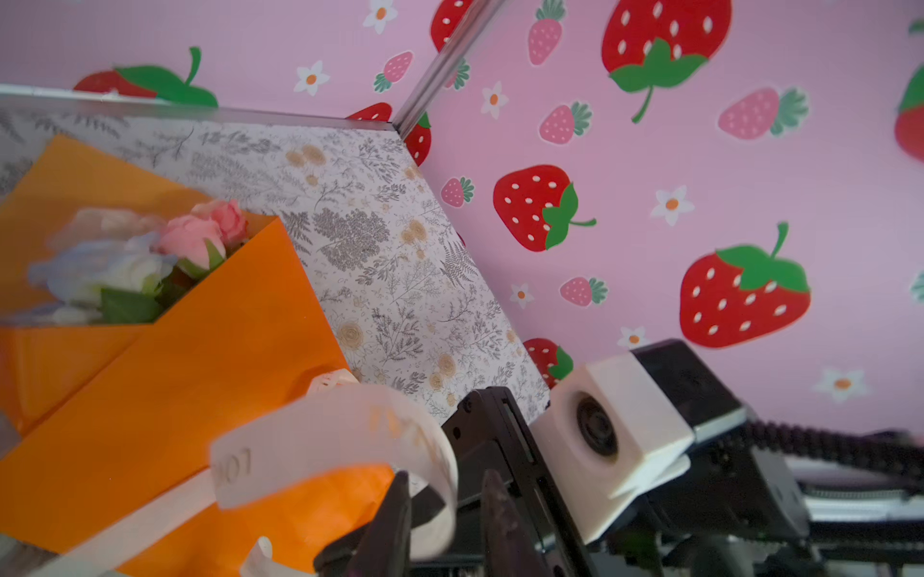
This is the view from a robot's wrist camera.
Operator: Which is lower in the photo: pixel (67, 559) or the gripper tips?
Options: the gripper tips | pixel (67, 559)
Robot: pixel (67, 559)
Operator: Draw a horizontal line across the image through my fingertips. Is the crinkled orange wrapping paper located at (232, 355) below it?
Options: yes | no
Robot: no
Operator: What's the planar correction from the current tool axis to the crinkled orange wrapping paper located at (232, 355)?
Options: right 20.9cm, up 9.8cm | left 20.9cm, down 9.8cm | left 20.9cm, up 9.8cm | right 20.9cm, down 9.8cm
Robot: left 20.9cm, down 9.8cm
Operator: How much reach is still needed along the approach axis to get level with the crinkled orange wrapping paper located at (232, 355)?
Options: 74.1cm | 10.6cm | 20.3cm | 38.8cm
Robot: 20.3cm
